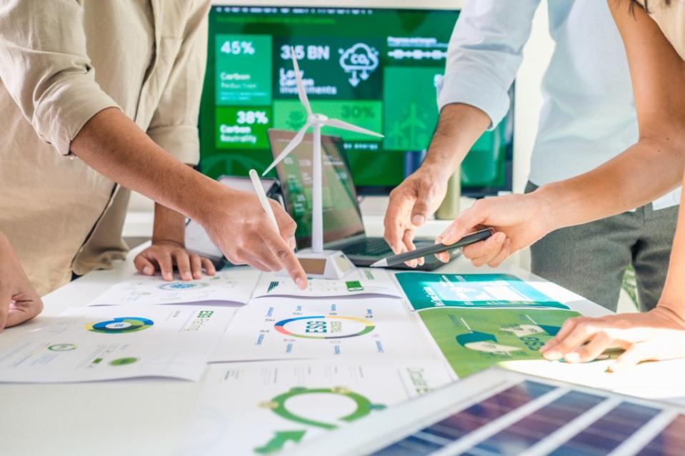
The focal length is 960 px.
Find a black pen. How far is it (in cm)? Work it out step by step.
Location: (433, 248)
Endpoints: (371, 265), (493, 232)
Apparent size = sqrt((493 - 371)^2 + (265 - 232)^2) = 126 px
Physical size: about 17.3 cm
Depth = focal length * physical size / apparent size = 960 * 17.3 / 126 = 131.8 cm
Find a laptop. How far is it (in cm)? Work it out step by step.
Location: (333, 201)
Endpoints: (268, 130), (424, 270)
Apparent size = sqrt((424 - 268)^2 + (270 - 130)^2) = 210 px
Physical size: about 38.1 cm
Depth = focal length * physical size / apparent size = 960 * 38.1 / 210 = 174.2 cm
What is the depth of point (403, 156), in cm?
228.1
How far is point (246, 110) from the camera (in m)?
2.253
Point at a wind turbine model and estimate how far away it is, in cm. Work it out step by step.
Location: (318, 255)
Endpoints: (292, 49), (324, 276)
Apparent size = sqrt((324 - 292)^2 + (276 - 49)^2) = 229 px
Physical size: about 36.0 cm
Depth = focal length * physical size / apparent size = 960 * 36.0 / 229 = 150.9 cm
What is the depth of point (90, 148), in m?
1.254
